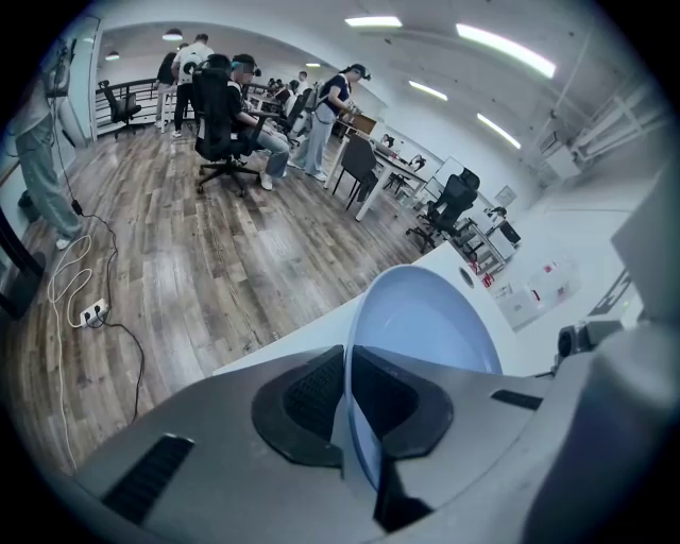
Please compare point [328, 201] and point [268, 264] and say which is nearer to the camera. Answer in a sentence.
For point [328, 201] versus point [268, 264], closer to the camera is point [268, 264].
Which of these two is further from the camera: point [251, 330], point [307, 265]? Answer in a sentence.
Given point [251, 330] and point [307, 265], the farther one from the lens is point [307, 265].
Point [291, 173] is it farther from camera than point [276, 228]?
Yes
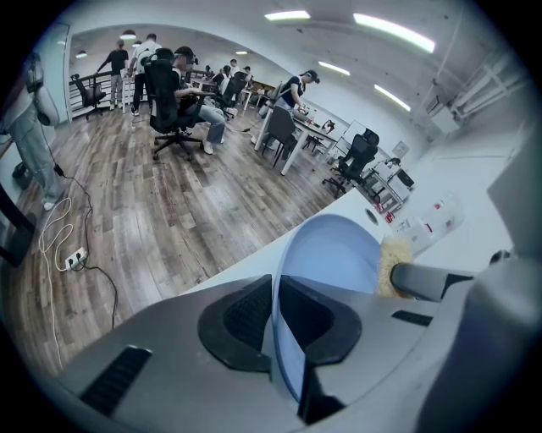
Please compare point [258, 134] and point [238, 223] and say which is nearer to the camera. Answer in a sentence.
For point [258, 134] versus point [238, 223], closer to the camera is point [238, 223].
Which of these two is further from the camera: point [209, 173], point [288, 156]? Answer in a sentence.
Given point [209, 173] and point [288, 156], the farther one from the lens is point [288, 156].
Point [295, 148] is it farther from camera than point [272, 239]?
Yes
